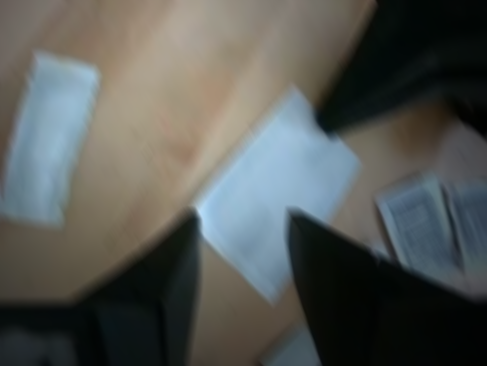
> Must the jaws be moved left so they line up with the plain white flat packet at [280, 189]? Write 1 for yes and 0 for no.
0
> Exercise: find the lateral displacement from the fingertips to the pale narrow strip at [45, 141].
7.1 centimeters to the left
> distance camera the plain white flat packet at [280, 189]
16.0 centimeters
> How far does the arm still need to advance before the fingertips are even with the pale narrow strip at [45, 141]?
2.1 centimeters
